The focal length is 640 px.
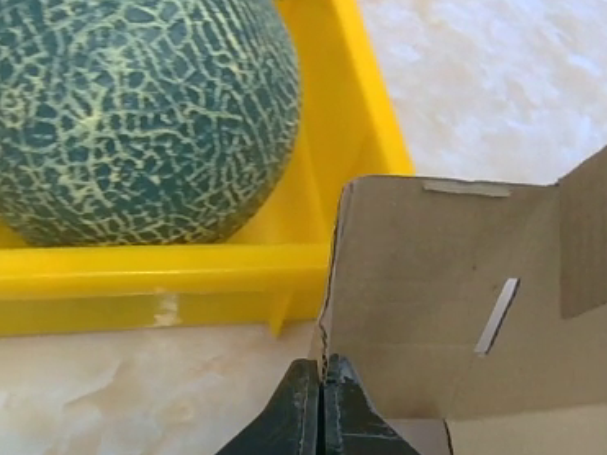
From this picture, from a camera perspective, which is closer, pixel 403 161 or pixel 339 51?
pixel 403 161

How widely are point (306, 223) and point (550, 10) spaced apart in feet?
0.916

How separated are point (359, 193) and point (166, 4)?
7.0cm

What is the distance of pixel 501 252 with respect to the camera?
178mm

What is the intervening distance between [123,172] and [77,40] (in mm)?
34

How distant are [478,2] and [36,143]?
349 mm

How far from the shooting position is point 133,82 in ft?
0.550

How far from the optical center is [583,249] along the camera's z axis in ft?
0.504

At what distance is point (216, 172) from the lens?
0.616ft

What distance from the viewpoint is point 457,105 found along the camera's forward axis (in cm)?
36.7

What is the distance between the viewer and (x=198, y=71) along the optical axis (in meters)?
0.174

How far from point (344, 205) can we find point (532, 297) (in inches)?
2.99

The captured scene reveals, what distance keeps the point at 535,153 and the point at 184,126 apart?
24.4 cm

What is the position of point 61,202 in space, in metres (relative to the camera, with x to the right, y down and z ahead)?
(-0.067, -0.007, 0.179)

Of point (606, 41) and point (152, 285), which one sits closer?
point (152, 285)

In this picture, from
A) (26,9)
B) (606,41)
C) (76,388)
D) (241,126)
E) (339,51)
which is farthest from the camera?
(606,41)

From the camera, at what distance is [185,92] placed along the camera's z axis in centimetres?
17.3

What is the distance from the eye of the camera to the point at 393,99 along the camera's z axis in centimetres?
35.7

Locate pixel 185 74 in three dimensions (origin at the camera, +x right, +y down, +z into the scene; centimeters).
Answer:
(-3.1, -4.0, 17.2)

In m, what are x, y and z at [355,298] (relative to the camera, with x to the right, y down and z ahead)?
(0.015, 0.020, 0.177)

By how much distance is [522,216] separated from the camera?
0.170 meters

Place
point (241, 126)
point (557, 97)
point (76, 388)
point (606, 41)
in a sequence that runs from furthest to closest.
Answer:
point (606, 41) → point (557, 97) → point (76, 388) → point (241, 126)

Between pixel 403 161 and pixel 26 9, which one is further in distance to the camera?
pixel 403 161
